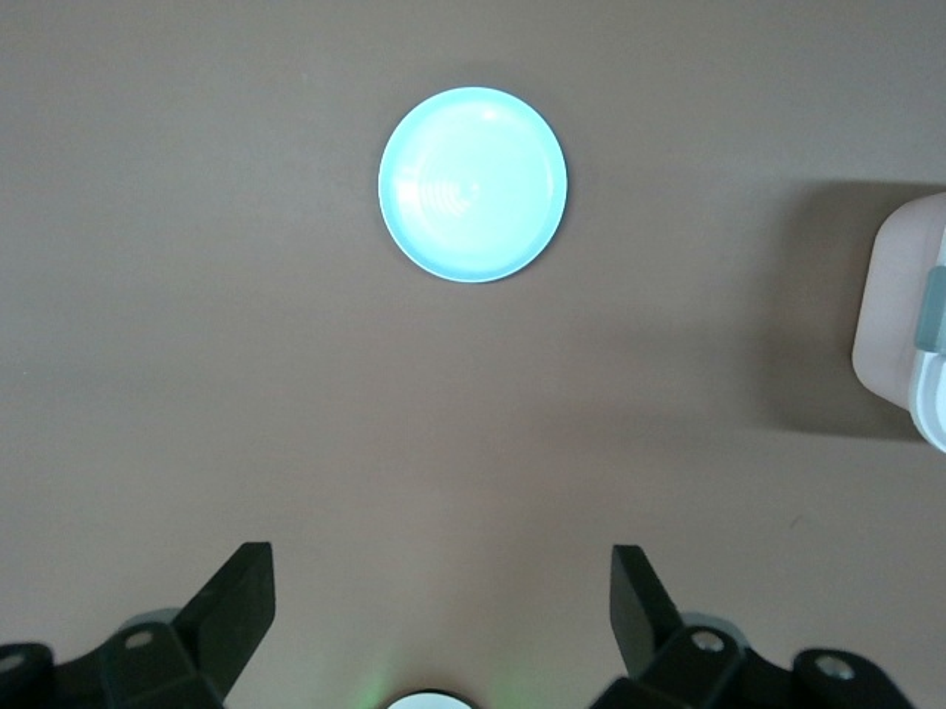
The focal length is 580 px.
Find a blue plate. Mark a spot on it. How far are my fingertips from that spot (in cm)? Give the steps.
Where the fingertips would meet: at (441, 577), depth ≈ 16.4 cm
Blue plate: at (470, 176), depth ≈ 56.8 cm
Ahead = object depth - fingertip depth = 56.8 - 16.4 = 40.4 cm
Right of the fingertips ≈ 0.3 cm
Down from the fingertips ≈ -24.5 cm
Straight-line distance = √(ahead² + right² + down²) = √(40.4² + 0.3² + (-24.5)²) = 47.2 cm
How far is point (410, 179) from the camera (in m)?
0.572
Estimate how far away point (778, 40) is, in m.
0.535
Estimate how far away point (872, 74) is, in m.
0.536
